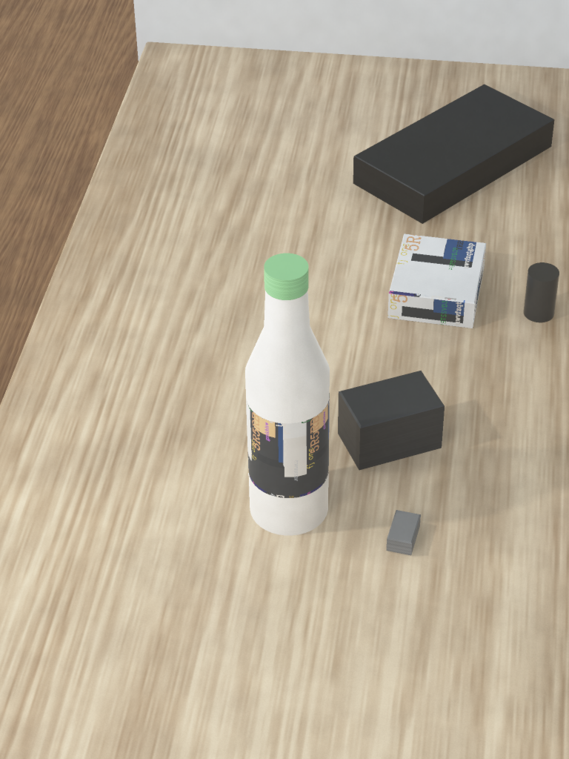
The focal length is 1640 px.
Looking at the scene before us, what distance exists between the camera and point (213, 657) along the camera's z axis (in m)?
1.145

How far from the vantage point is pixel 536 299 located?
1.400m

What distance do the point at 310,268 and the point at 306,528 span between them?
0.325m

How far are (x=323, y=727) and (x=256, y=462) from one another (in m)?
0.203

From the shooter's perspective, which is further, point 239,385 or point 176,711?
point 239,385

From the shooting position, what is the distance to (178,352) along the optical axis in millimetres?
1391

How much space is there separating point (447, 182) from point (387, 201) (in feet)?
0.207

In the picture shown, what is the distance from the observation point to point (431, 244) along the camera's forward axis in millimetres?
1453

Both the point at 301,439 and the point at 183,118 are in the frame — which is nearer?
the point at 301,439

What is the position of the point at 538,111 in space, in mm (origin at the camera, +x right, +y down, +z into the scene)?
(250, -263, 1607)

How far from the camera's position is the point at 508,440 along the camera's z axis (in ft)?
4.284

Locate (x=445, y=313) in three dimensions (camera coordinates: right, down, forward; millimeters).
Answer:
(138, -57, 1405)

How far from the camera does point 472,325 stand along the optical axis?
140.8 cm

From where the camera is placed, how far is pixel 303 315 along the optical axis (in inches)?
43.91

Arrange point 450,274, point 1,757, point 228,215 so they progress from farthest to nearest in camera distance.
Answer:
1. point 228,215
2. point 450,274
3. point 1,757

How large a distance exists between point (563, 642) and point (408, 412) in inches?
8.58

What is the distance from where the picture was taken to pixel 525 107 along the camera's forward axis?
161.3 centimetres
